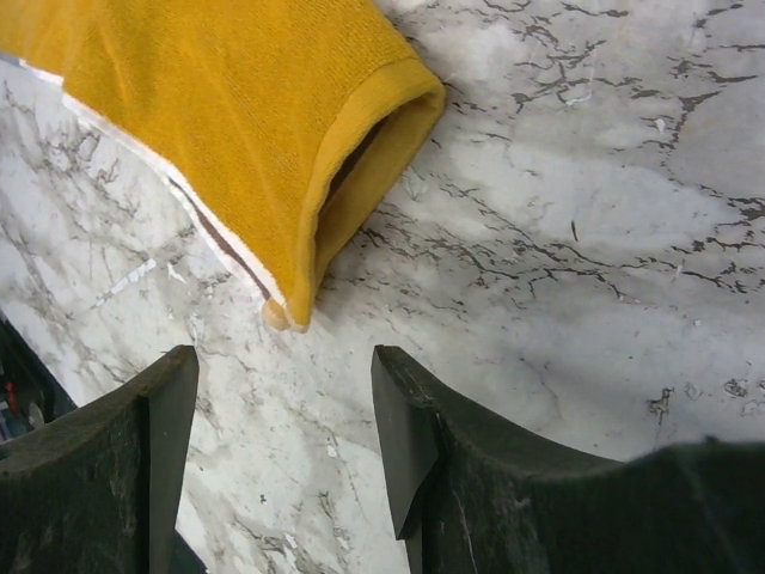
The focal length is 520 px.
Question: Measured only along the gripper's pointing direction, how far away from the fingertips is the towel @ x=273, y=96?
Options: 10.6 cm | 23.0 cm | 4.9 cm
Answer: 10.6 cm

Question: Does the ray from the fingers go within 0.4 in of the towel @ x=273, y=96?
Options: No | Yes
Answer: No

